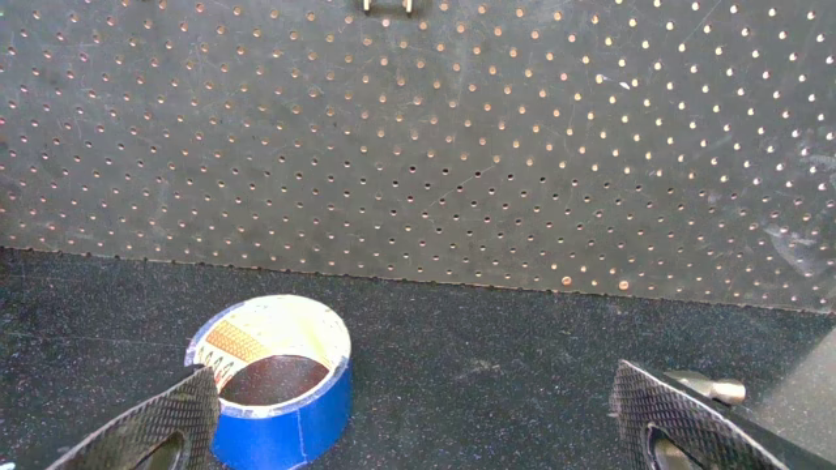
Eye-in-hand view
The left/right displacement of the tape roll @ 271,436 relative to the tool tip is 7 cm left.
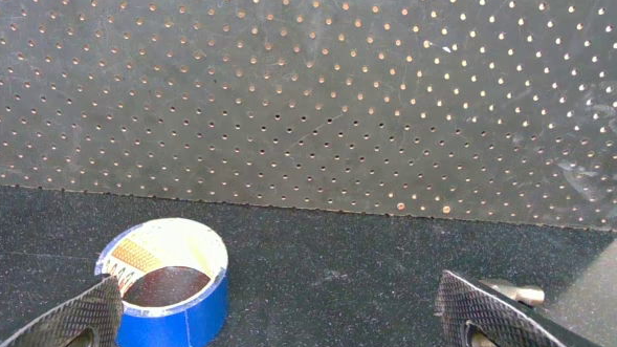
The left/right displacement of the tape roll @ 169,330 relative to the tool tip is 7 cm left.
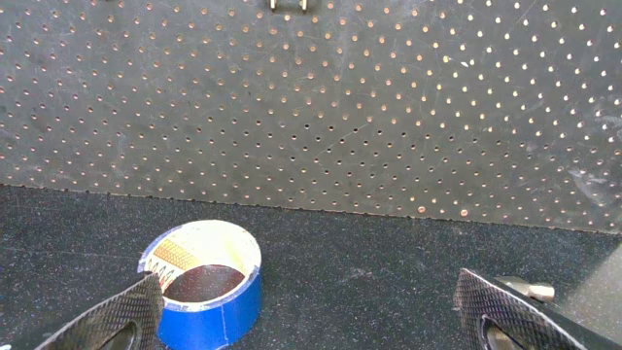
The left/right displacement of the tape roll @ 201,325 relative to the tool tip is 7 cm left.
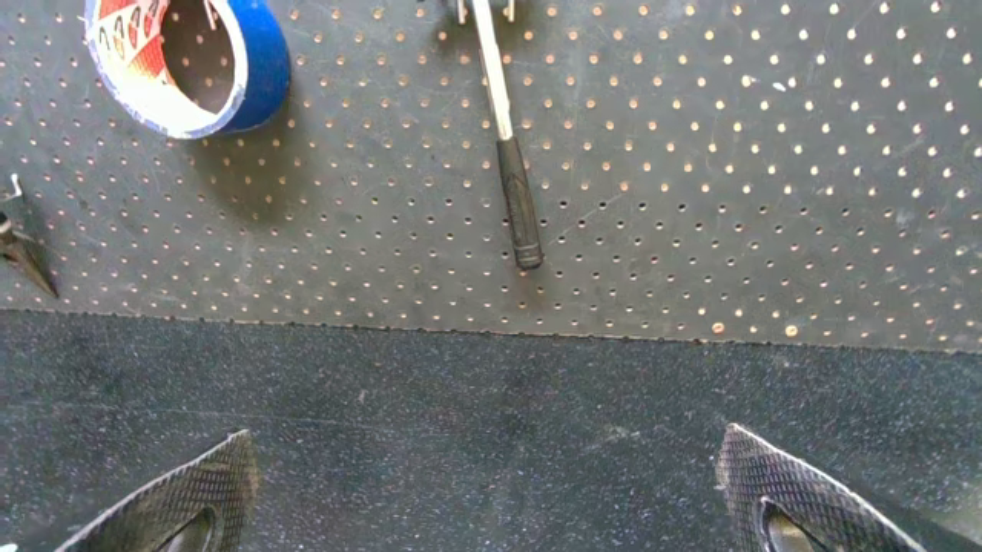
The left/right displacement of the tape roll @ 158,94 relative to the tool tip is 21 cm left.
